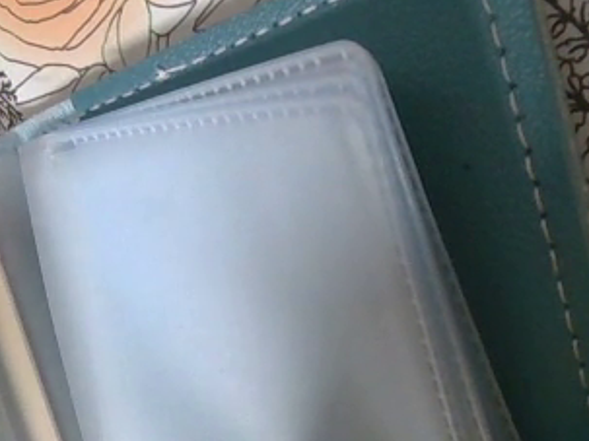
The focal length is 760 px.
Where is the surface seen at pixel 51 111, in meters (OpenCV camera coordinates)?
(-0.033, -0.015, 0.107)

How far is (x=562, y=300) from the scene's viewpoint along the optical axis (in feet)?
0.230

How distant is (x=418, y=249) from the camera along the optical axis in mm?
72

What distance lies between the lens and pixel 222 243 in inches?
3.35

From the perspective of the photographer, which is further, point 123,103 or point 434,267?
point 123,103

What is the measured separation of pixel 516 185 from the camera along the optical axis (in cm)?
7.0

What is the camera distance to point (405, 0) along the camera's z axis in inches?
2.85

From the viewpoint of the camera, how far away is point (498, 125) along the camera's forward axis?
70 mm

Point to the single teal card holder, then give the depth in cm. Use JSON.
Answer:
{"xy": [475, 129], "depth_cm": 7.1}

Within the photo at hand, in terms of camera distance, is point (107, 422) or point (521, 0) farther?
point (107, 422)

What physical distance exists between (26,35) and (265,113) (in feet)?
0.165

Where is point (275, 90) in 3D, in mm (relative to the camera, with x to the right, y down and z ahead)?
(-2, -13, 77)

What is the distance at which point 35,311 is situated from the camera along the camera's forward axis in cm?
11.0

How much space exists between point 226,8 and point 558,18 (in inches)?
1.52

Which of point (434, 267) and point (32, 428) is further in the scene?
point (32, 428)

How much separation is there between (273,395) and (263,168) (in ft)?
0.086

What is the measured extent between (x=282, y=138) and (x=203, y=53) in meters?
0.017

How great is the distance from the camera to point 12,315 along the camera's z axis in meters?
0.112
